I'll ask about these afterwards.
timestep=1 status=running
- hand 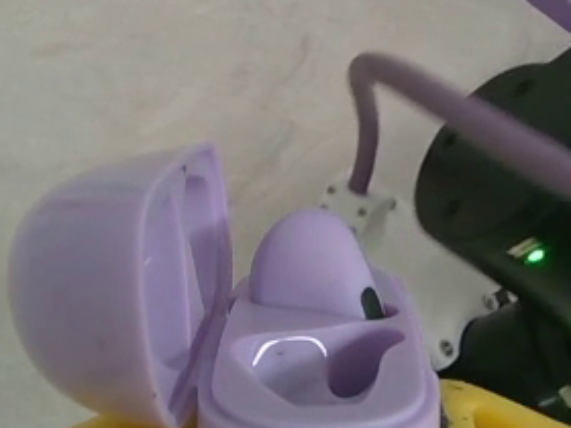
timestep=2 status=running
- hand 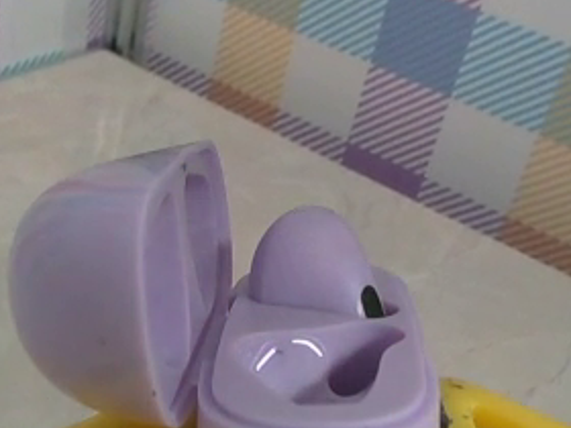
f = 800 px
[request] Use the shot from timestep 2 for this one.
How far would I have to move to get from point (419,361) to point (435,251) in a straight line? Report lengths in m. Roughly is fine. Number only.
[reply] 0.60
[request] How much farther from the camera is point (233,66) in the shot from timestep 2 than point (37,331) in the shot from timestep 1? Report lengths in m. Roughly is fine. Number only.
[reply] 0.80
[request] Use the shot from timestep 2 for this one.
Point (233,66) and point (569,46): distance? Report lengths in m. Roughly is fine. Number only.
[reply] 0.36
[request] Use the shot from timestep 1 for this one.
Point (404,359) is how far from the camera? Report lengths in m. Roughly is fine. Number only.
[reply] 0.07
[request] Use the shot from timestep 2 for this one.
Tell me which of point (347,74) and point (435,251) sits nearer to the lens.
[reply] point (435,251)
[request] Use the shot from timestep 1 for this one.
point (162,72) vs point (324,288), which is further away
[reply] point (162,72)
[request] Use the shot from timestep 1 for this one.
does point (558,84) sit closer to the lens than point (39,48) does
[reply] yes
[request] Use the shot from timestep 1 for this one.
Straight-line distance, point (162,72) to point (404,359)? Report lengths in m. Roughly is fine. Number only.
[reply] 0.47
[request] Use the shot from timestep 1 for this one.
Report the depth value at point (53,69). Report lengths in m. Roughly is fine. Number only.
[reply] 0.49
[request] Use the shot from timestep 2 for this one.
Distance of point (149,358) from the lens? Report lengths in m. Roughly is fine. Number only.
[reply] 0.06
